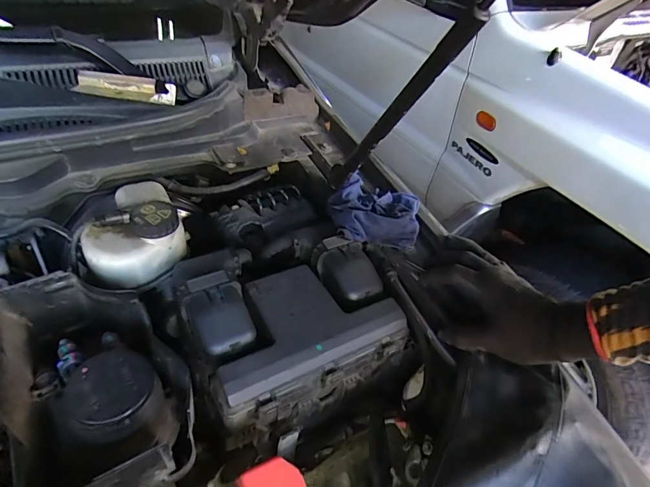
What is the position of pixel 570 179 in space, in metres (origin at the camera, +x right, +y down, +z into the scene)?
(0.640, -0.168, 1.064)

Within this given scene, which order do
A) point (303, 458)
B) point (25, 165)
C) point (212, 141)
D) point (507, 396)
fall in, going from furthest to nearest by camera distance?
point (212, 141)
point (303, 458)
point (25, 165)
point (507, 396)

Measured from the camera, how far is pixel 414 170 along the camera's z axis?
4.980 feet

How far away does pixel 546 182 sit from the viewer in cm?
109.6

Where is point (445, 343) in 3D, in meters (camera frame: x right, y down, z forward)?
(0.134, 0.111, 0.452)

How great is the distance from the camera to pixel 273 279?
1.555 ft

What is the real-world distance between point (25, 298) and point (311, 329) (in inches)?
11.27

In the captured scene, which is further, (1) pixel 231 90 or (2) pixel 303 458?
(1) pixel 231 90

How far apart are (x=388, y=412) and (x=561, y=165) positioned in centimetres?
86.5

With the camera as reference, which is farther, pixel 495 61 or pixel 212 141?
pixel 495 61

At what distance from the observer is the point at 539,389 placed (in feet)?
1.275

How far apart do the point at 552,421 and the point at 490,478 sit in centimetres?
7.9

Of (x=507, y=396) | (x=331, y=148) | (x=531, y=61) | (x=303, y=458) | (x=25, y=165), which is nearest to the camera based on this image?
(x=507, y=396)

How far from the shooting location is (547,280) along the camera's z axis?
1.159 meters

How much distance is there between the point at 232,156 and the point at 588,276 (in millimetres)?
1033

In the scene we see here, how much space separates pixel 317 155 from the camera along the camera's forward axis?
0.625 m

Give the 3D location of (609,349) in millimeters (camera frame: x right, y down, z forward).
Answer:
(251, 94, 359)

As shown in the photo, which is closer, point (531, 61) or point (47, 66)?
point (47, 66)

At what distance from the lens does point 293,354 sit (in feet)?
1.328

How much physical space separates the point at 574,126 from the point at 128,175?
1.034 meters

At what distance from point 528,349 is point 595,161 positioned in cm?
85.2

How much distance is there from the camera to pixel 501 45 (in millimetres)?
1054

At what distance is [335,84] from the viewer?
1737mm
